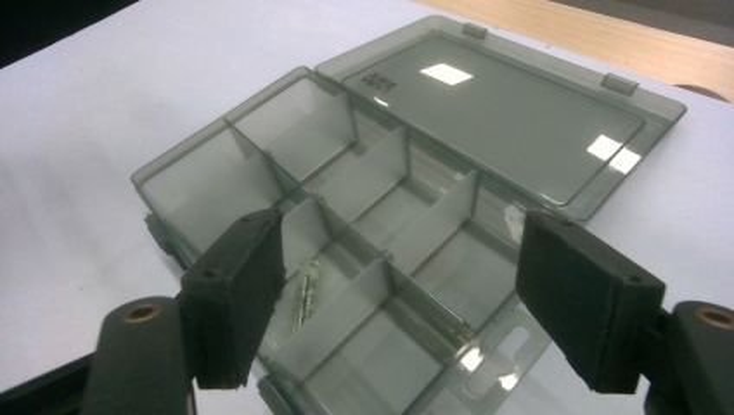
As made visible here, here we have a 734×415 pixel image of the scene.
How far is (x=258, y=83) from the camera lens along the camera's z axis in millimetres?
322

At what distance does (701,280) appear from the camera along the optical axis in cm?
17.8

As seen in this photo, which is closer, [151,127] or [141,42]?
[151,127]

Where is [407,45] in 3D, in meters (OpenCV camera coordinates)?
(0.035, -0.137, 0.319)

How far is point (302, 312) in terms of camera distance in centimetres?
19.5

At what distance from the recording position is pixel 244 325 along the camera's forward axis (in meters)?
0.072

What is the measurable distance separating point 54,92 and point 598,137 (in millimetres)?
464

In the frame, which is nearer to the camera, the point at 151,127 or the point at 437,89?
the point at 437,89

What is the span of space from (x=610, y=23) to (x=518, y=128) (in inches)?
7.28

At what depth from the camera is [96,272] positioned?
0.757 feet

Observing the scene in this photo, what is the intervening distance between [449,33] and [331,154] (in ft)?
0.537

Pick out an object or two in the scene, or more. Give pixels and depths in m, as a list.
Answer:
- divider (364,177): 0.205 m

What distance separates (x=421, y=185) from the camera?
9.12 inches

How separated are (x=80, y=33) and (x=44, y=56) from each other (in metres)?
0.046

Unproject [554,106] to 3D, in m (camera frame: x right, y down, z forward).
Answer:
(0.128, -0.069, 0.255)

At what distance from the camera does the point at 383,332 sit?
18.3 centimetres

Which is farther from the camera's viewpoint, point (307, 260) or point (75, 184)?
point (75, 184)

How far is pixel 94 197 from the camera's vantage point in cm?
26.9
